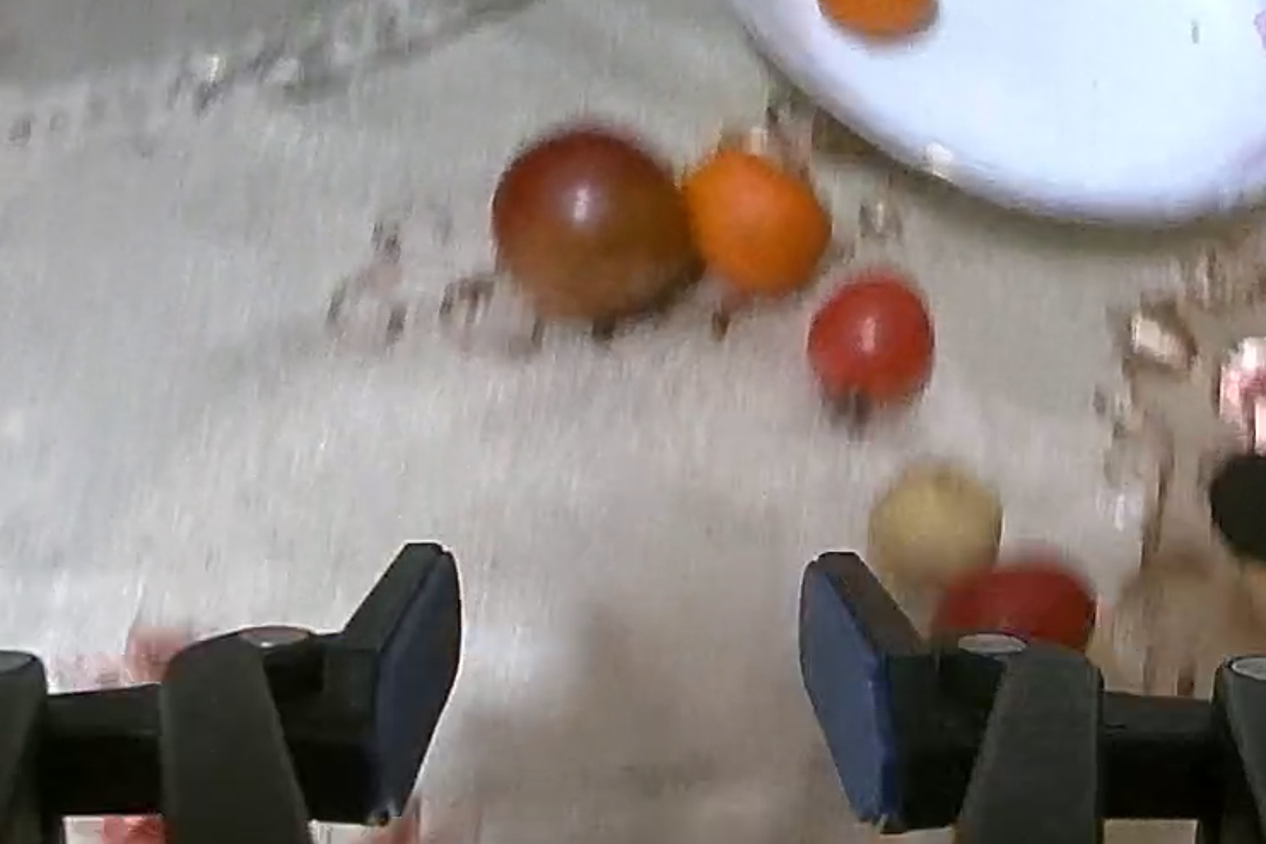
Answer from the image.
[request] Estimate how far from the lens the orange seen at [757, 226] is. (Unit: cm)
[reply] approx. 27.4 centimetres
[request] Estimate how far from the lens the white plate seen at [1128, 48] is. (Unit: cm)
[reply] approx. 34.4 centimetres
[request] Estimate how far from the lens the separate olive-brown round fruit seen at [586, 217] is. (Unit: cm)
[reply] approx. 26.2 centimetres
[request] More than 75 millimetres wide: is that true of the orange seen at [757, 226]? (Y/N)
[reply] N
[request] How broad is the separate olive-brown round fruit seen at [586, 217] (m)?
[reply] approx. 0.040 metres
